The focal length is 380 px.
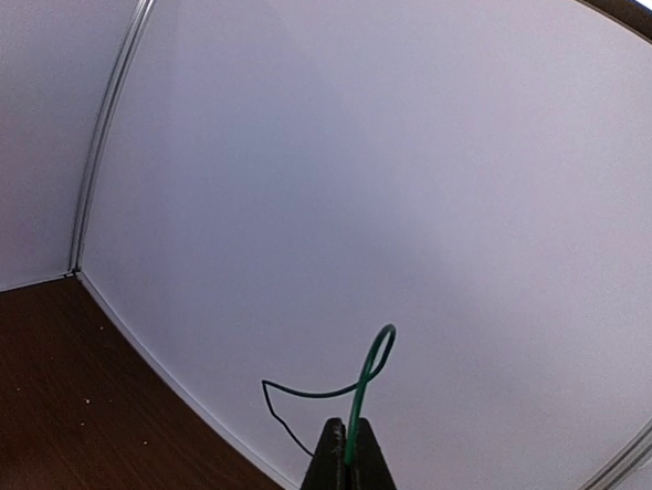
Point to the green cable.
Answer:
(363,383)

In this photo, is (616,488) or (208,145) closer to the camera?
(616,488)

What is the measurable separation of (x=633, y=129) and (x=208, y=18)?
711 millimetres

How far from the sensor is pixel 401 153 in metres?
0.479

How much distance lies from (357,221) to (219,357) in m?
0.385

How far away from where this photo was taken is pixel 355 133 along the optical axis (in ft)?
1.651

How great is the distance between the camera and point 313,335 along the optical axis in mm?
579

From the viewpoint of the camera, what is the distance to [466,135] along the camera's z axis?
1.437 ft

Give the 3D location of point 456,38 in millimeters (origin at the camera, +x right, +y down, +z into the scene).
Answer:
(170, -271, 419)

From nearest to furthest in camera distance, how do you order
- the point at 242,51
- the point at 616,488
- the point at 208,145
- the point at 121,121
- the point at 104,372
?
the point at 616,488
the point at 242,51
the point at 208,145
the point at 104,372
the point at 121,121

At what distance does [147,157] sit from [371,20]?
0.509 metres

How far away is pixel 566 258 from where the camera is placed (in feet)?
1.326

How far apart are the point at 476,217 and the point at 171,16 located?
69.5cm

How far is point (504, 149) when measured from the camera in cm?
42.0

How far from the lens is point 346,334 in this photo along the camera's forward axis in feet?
1.818

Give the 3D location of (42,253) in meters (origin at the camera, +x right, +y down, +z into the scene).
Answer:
(-0.732, 0.028, 0.778)

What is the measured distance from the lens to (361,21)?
0.470m

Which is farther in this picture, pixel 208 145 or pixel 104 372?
pixel 104 372
